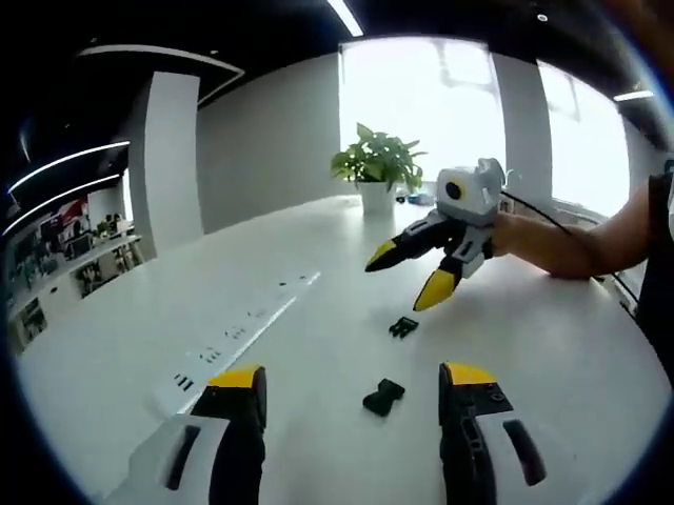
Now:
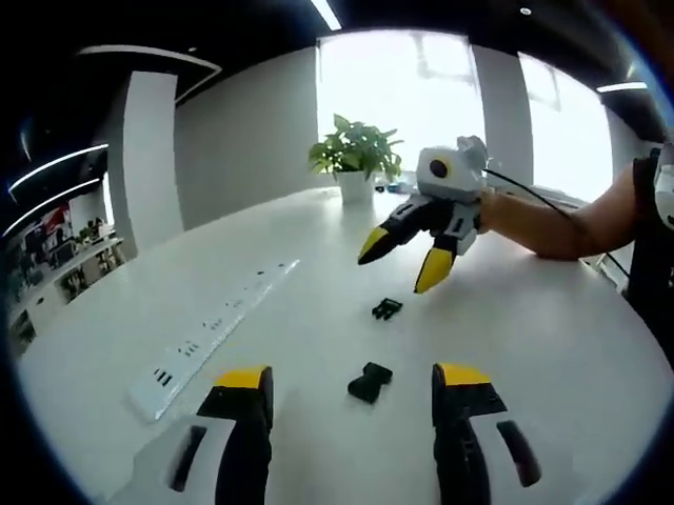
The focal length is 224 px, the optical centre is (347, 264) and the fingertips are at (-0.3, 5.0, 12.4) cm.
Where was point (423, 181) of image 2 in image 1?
[440, 200]
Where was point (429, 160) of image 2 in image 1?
[445, 181]
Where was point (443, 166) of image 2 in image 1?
[457, 189]
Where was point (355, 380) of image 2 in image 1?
[370, 395]
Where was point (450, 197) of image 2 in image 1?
[464, 218]
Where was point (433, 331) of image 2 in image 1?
[445, 350]
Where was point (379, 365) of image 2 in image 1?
[393, 382]
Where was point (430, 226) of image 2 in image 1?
[444, 244]
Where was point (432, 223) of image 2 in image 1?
[445, 242]
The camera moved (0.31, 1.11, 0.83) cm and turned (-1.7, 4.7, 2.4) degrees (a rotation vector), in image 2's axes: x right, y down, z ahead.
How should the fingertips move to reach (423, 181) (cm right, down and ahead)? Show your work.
Match in image 1: (440, 200)
Lens distortion: too large to triangulate
Depth ≈ 24.4 cm
Right of the camera ≈ 9.2 cm
Down from the camera ≈ -10.0 cm
Offset = (right, down, depth) - fingertips = (9.2, -10.0, 24.4) - (-0.3, 5.0, 12.4) = (9.5, -15.0, 12.0) cm
Between the fingers? no
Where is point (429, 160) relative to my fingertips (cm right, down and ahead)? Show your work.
Match in image 1: (445, 181)
Lens distortion: too large to triangulate
Depth ≈ 22.4 cm
Right of the camera ≈ 9.4 cm
Down from the camera ≈ -12.0 cm
Offset = (right, down, depth) - fingertips = (9.4, -12.0, 22.4) - (-0.3, 5.0, 12.4) = (9.7, -17.0, 10.0) cm
Between the fingers? no
